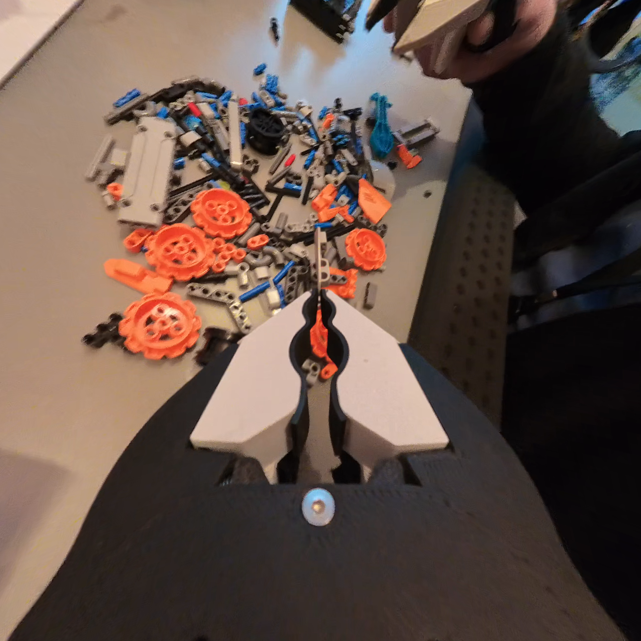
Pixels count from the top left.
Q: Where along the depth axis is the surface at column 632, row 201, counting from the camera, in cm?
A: 24.7 centimetres
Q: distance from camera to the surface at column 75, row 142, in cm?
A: 18.0 centimetres
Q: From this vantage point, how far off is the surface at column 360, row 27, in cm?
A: 36.8 centimetres
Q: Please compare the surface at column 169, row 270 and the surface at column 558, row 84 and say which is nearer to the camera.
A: The surface at column 169, row 270
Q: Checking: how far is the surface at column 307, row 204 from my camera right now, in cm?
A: 24.1 centimetres
